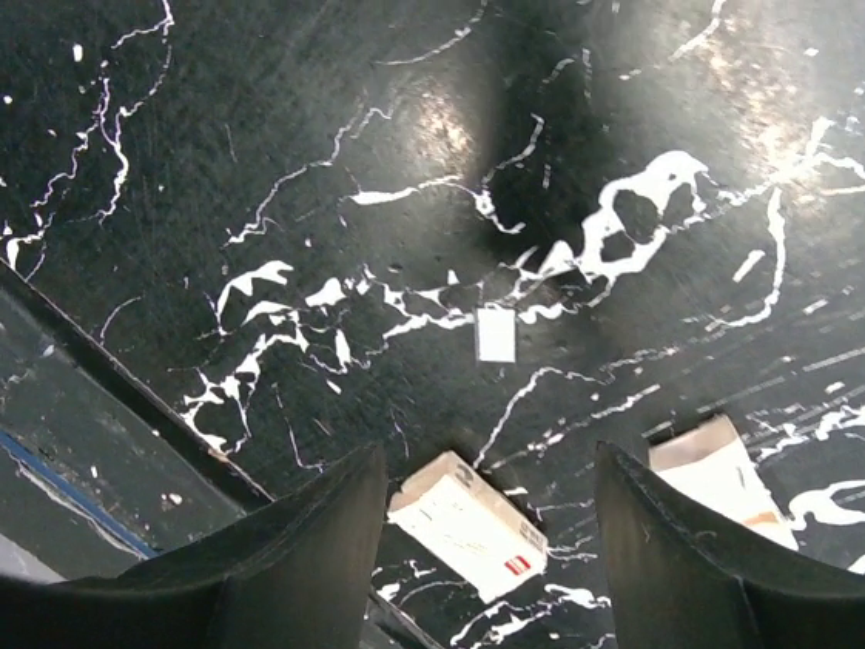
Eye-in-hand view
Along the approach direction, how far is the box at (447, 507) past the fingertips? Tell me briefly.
The box at (447, 507): 0.021 m.
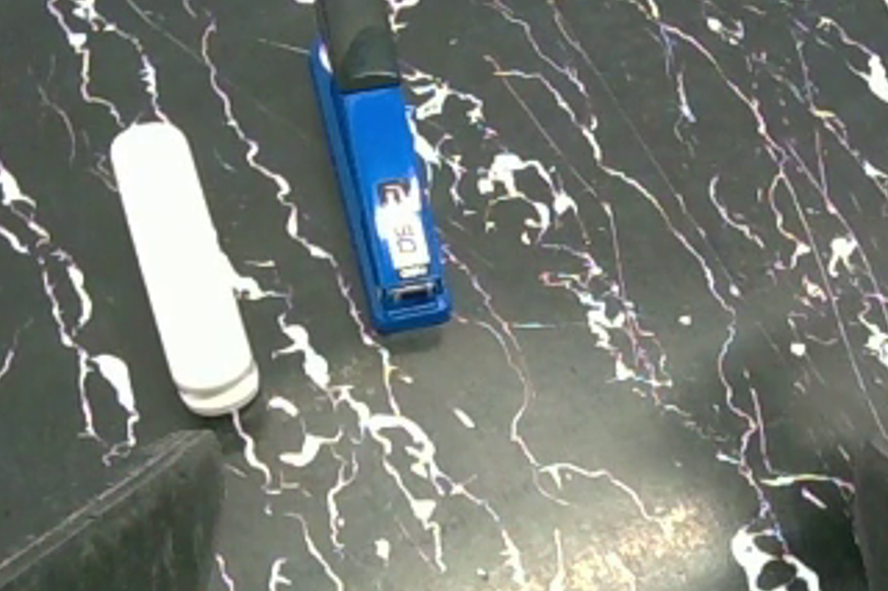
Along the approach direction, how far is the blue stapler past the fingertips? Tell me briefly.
The blue stapler: 0.265 m.
